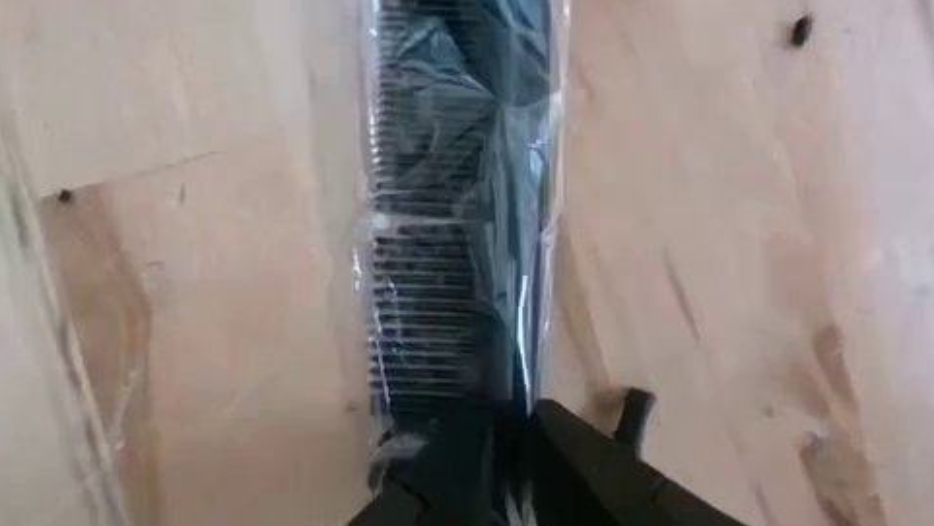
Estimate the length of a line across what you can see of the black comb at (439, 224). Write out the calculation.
Physical size ≈ 2.2 cm
Endpoints: (371, 224), (544, 224)
Size in pixels = 544 - 371 = 173 px
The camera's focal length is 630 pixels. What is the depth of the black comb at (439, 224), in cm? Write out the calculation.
Distance from the camera = focal length * physical size / size in pixels = 630 * 2.2 / 173 = 8.0 cm
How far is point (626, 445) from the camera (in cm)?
8.3
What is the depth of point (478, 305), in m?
0.08
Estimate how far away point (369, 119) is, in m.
0.08
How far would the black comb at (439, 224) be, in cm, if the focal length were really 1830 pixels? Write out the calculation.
Distance from the camera = focal length * physical size / size in pixels = 1830 * 2.2 / 173 = 23.3 cm
